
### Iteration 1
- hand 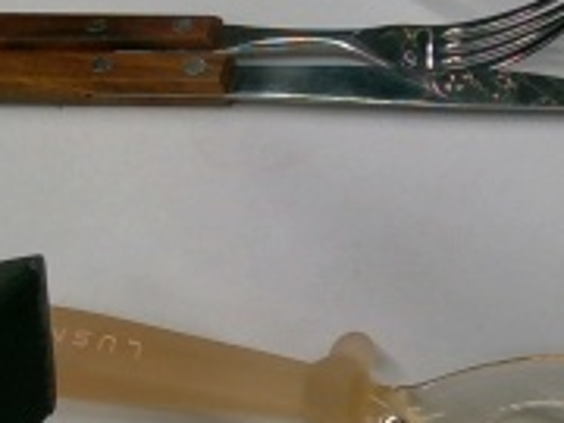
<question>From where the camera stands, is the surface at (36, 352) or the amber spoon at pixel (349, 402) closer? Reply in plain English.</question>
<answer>The surface at (36, 352) is nearer the lens.</answer>
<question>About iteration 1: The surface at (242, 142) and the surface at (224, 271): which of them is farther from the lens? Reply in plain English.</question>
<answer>The surface at (242, 142), it's more distant.</answer>
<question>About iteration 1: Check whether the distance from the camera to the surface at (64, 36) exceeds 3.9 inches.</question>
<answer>yes</answer>

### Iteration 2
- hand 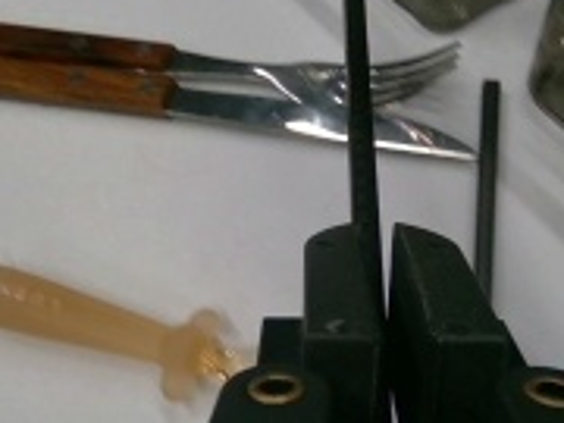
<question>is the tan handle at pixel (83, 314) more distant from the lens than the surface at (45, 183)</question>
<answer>no</answer>
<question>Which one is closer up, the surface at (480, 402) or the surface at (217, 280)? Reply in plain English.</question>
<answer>Closer: the surface at (480, 402)</answer>

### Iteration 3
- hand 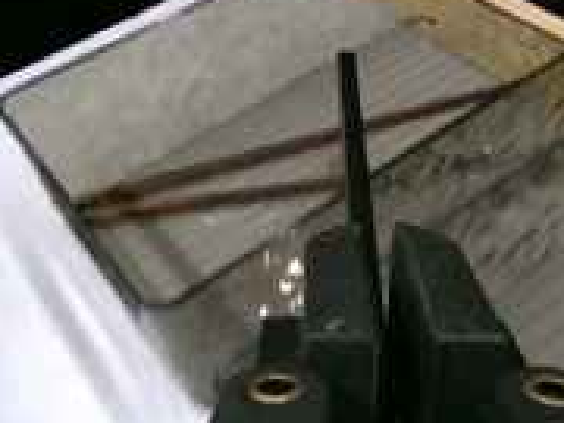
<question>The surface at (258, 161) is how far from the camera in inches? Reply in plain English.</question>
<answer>14.3 inches from the camera.</answer>
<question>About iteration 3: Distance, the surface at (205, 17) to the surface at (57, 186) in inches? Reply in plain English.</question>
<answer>5.2 inches or so.</answer>
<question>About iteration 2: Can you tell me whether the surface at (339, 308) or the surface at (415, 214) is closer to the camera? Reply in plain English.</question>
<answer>It's the surface at (339, 308).</answer>

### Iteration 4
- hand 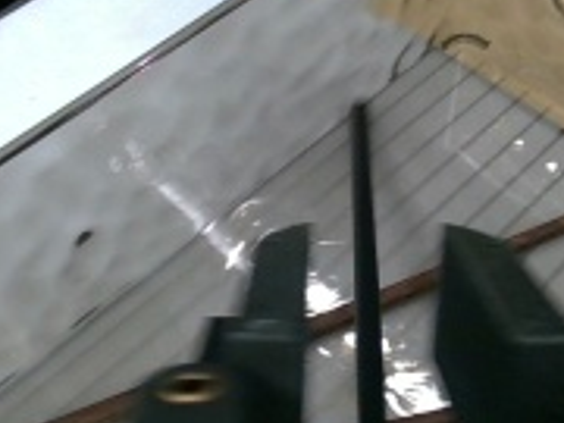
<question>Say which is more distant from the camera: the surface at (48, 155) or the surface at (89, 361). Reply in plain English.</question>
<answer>The surface at (89, 361) is further away.</answer>
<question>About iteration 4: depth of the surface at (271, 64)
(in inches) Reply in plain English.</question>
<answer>Roughly 7.8 inches from the viewpoint.</answer>
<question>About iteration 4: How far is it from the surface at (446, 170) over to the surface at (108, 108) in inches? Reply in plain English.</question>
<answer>Best guess: 4.5 inches.</answer>
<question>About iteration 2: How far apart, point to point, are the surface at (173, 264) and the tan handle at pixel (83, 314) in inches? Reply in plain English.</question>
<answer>Best guess: 1.3 inches.</answer>
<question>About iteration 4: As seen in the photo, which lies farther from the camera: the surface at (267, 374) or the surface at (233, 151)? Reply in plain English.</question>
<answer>The surface at (233, 151) is the more distant one.</answer>
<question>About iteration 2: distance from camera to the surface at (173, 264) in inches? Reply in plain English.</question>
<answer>I'd say 8.3 inches.</answer>
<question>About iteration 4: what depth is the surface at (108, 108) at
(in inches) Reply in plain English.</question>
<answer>Around 6.5 inches.</answer>
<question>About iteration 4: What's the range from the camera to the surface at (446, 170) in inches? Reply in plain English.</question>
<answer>Approximately 8.8 inches.</answer>
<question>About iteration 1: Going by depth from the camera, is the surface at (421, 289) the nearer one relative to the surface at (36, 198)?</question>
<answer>yes</answer>
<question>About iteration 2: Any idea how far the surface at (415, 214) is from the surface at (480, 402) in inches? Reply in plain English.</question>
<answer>Around 5.6 inches.</answer>
